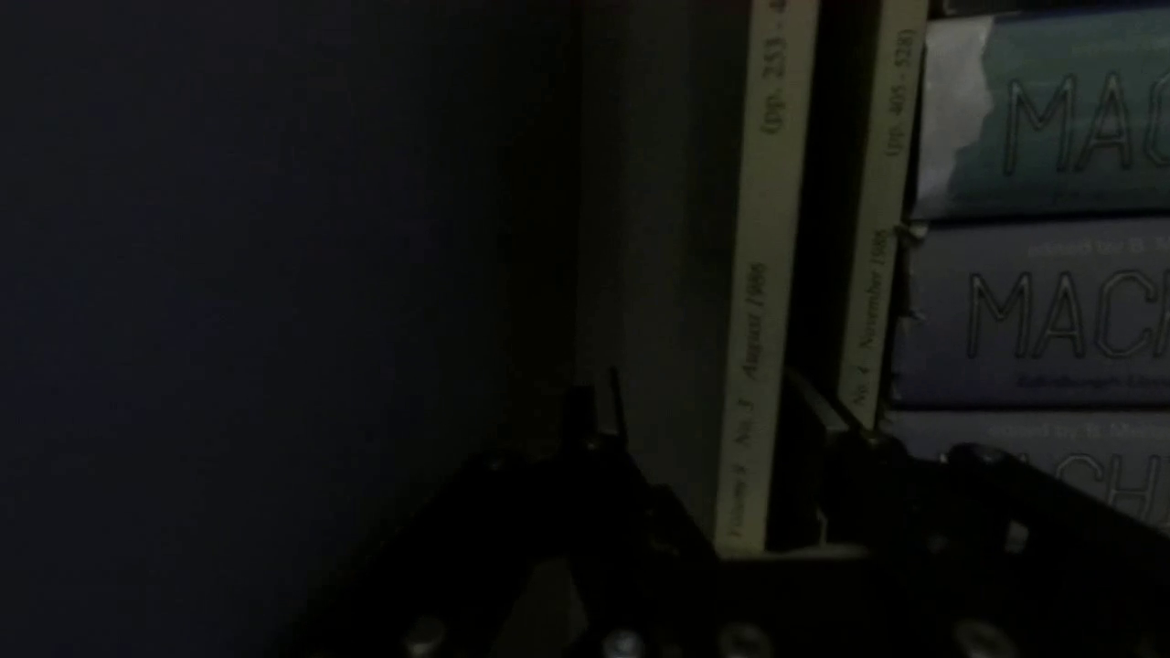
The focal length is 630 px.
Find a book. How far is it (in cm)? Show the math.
Position in the image: (1034, 321)
Edge pixels: (1029, 222), (1030, 405)
Apparent span = √((1030 - 1029)² + (405 - 222)²) = 183 px
Physical span ≈ 4.2 cm
Distance from the camera = focal length · physical span / apparent span = 630 · 4.2 / 183 = 14.5 cm
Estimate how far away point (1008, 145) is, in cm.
13.1
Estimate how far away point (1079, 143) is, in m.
0.129
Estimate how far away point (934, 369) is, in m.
0.145
